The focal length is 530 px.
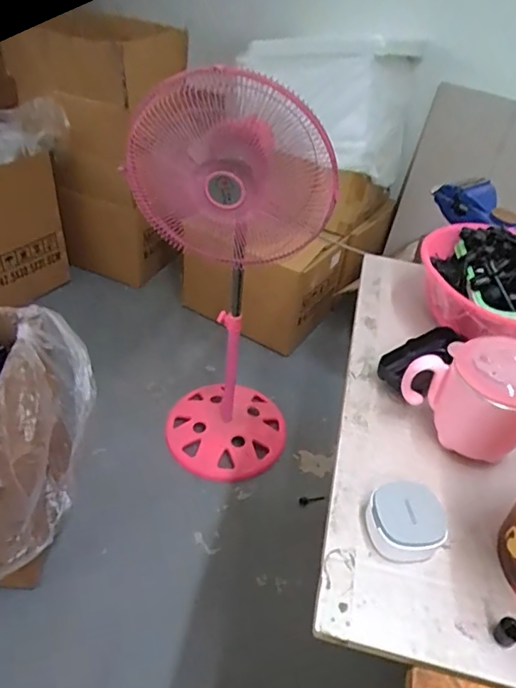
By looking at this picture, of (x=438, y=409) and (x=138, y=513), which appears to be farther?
(x=138, y=513)

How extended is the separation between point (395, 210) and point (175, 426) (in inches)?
39.12

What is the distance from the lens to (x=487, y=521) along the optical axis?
0.422 meters

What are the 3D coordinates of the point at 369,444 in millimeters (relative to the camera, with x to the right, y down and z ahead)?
(99, 89, 468)

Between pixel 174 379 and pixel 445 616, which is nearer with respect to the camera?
pixel 445 616

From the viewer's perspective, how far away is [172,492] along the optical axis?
48.38 inches

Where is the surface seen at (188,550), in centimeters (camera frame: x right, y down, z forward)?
(-15.0, 44.8, 114.3)

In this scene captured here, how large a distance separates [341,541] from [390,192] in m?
1.454

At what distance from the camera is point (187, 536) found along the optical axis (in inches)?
45.90

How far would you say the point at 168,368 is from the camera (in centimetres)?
153.5

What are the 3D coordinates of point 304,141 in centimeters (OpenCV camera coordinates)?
(9.3, -40.4, 105.4)

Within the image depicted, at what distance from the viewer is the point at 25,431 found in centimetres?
86.7

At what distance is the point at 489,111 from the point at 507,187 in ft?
0.799

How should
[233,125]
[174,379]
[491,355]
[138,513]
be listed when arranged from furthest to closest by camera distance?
[174,379] → [138,513] → [233,125] → [491,355]

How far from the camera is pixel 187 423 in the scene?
1.322m

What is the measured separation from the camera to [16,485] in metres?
0.813

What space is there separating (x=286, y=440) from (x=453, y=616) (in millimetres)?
963

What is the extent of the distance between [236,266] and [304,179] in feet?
0.624

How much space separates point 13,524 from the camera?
84.6cm

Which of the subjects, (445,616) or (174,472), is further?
(174,472)

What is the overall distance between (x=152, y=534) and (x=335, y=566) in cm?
87.8

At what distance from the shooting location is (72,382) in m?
0.992

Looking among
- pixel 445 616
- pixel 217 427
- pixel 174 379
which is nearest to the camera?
pixel 445 616
